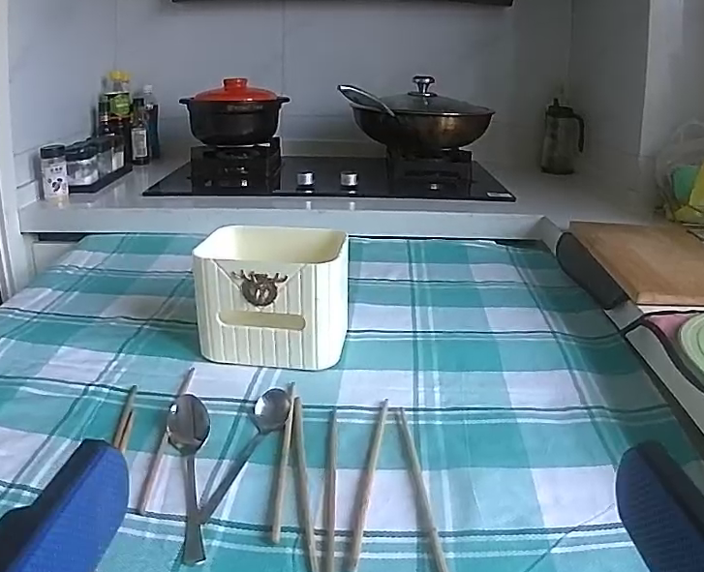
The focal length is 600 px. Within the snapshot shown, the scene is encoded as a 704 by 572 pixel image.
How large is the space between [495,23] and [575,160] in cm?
43.1

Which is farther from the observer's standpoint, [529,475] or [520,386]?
[520,386]

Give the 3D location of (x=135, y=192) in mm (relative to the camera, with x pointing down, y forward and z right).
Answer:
(-198, 1206, -465)

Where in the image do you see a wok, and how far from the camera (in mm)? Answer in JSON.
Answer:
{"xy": [422, 120], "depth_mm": 1191}

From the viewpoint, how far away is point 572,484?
468mm

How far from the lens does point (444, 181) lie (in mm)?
1268

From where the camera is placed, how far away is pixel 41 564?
79 millimetres

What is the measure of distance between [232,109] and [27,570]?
1.257m

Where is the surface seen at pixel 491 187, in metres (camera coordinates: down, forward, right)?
(-0.212, 1.246, 0.300)

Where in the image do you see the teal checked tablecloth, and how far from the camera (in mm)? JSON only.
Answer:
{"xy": [475, 333], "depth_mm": 746}

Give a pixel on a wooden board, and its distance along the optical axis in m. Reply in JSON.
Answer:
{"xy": [667, 262], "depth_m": 0.764}

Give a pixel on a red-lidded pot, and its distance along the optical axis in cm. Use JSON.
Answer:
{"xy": [234, 109], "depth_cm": 124.0}

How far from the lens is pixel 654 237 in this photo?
2.887ft

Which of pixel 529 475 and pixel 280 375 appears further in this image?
pixel 280 375

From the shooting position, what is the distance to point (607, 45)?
1226 mm

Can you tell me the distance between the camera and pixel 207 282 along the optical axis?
2.072ft

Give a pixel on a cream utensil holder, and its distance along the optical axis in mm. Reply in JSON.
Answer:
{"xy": [274, 294], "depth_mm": 626}

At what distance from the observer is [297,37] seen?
1.495 meters

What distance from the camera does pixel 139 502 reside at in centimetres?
44.4

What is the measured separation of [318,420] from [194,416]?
0.391ft

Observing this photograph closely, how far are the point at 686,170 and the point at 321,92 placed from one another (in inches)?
37.80

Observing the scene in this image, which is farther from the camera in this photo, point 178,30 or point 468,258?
point 178,30
